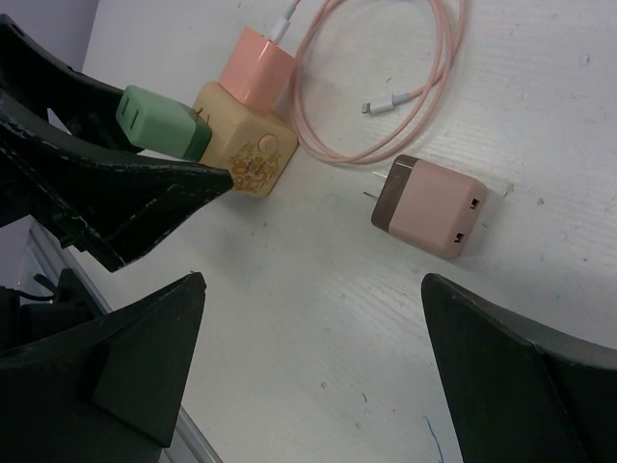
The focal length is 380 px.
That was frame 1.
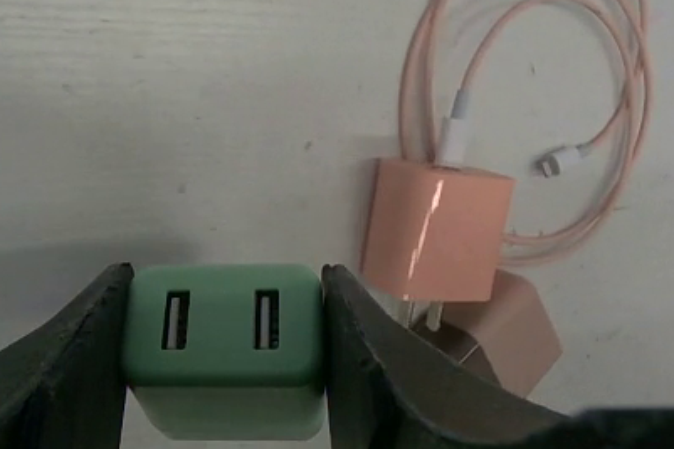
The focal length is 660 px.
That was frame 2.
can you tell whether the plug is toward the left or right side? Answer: Left.
